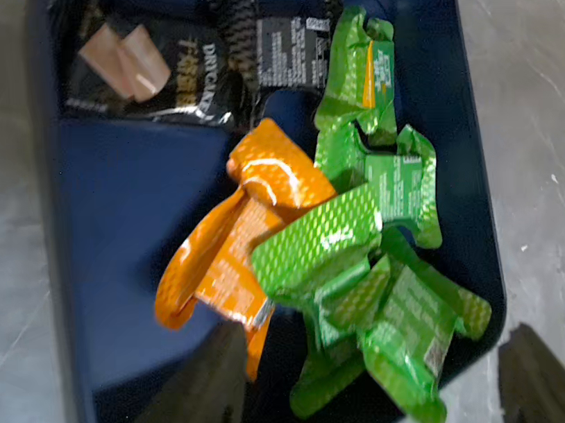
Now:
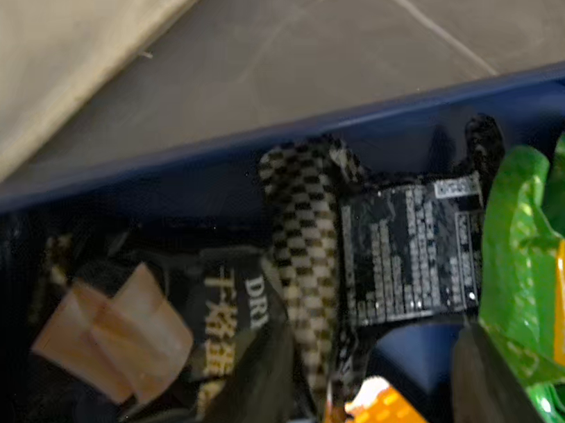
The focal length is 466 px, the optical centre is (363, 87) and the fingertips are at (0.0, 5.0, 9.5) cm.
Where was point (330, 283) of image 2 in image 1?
[251, 56]
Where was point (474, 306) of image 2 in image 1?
[323, 86]
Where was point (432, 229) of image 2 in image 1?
[304, 43]
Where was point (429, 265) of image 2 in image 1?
[301, 61]
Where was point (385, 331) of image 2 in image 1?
[275, 90]
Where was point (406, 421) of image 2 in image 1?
[283, 143]
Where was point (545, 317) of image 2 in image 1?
[359, 83]
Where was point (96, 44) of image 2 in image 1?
out of view
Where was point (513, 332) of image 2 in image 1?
[342, 95]
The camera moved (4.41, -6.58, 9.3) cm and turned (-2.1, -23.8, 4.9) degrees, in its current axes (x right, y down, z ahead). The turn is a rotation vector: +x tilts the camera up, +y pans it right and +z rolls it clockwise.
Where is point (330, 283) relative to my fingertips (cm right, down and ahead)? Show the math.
Match in image 1: (251, 56)
Lens distortion: small
Without the rotation = (251, 56) rotated by (2.1, 23.8, -4.9) degrees = (444, 40)
Disparity in y = 40 − 283 = -243 px
Pixels from centre = 40 − 87 = -47 px
Depth = (focal length × move down − pixels from centre × move ahead) ÷ disparity = (466 × (-6.58) − (-47) × 9.3) ÷ (-243) = (-3066.28 − (-437.1)) ÷ (-243) = -2629.18 ÷ (-243) = 10.8 cm
Right of the camera ≈ -0.8 cm
Down from the camera ≈ 4.3 cm
From the fingertips = (right, down, depth) − fingertips = (-0.8, 4.3, 10.8) − (0.0, 5.0, 9.5) = (-0.8, -0.7, 1.3) cm
Between the fingers? maybe
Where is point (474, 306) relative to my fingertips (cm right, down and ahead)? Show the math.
Match in image 1: (323, 86)
Lens distortion: small
Without the rotation = (323, 86) rotated by (2.1, 23.8, -4.9) degrees = (522, 63)
Disparity in y = 63 − 306 = -243 px
Pixels from centre = 63 − 87 = -24 px
Depth = (focal length × move down − pixels from centre × move ahead) ÷ disparity = (466 × (-6.58) − (-24) × 9.3) ÷ (-243) = (-3066.28 − (-223.2)) ÷ (-243) = -2843.08 ÷ (-243) = 11.7 cm
Right of the camera ≈ 2.8 cm
Down from the camera ≈ 5.2 cm
From the fingertips = (right, down, depth) − fingertips = (2.8, 5.2, 11.7) − (0.0, 5.0, 9.5) = (2.8, 0.2, 2.2) cm
Between the fingers? no
